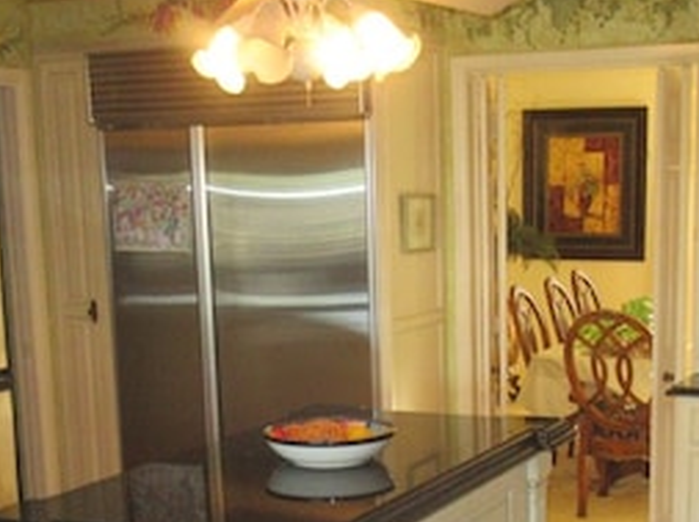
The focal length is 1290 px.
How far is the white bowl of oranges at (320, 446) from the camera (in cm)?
305.1
